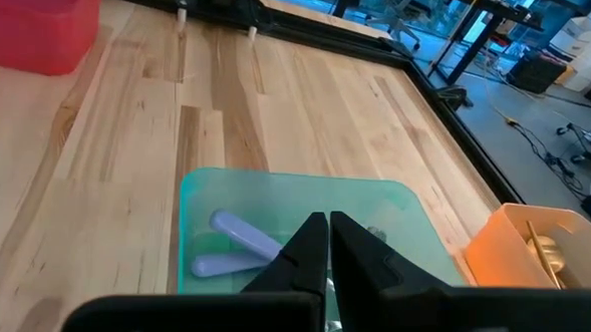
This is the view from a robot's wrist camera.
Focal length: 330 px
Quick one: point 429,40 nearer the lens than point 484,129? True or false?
False.
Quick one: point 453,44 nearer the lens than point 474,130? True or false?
False.
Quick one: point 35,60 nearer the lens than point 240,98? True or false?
True.
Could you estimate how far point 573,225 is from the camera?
Looks like 0.34 metres.
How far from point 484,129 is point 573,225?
About 2.72 metres, straight-line.
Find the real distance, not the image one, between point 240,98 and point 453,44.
Roughly 3.73 metres.
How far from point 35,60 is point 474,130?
About 2.88 metres apart.
